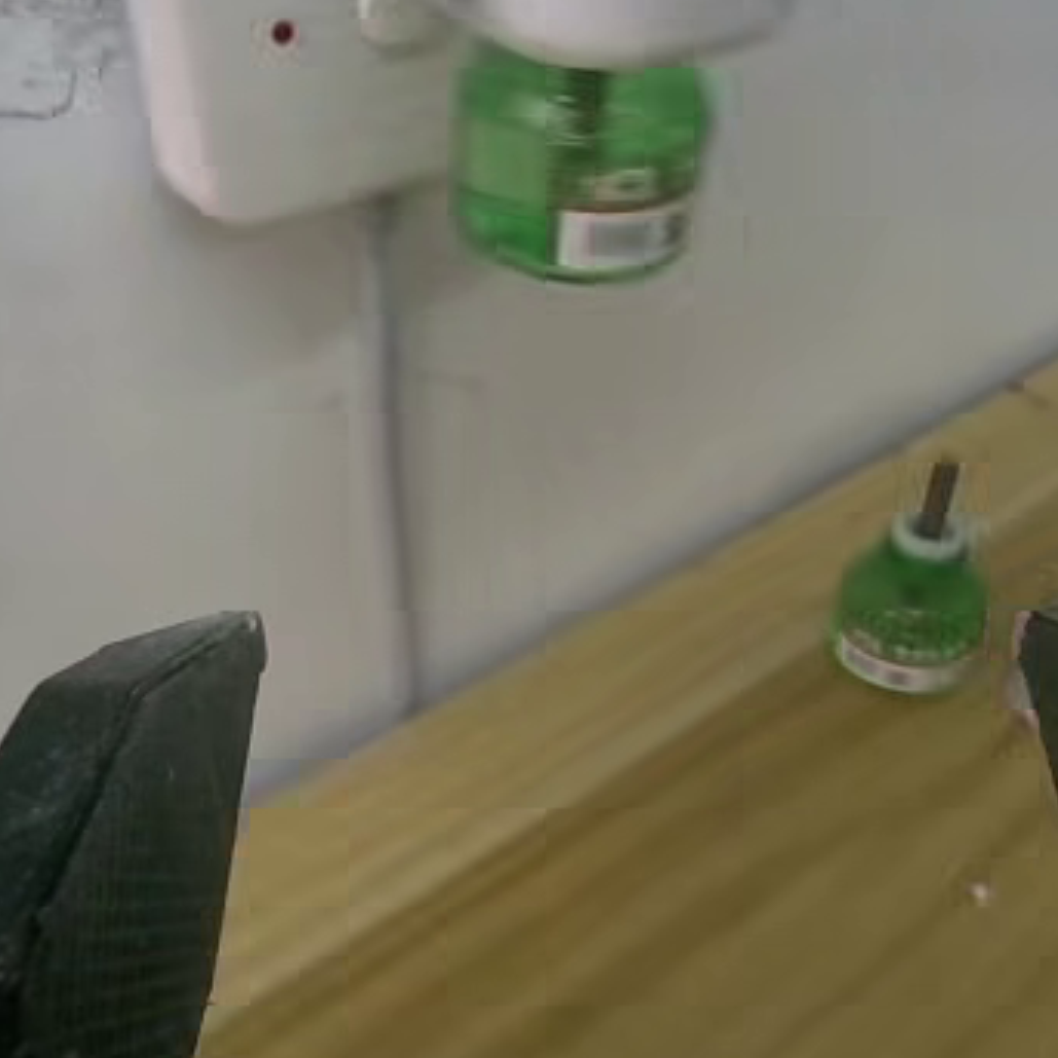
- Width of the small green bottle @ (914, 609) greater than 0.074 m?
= No
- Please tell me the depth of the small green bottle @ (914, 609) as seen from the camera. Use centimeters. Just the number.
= 35.3
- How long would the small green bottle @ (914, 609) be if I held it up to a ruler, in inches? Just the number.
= 2.7
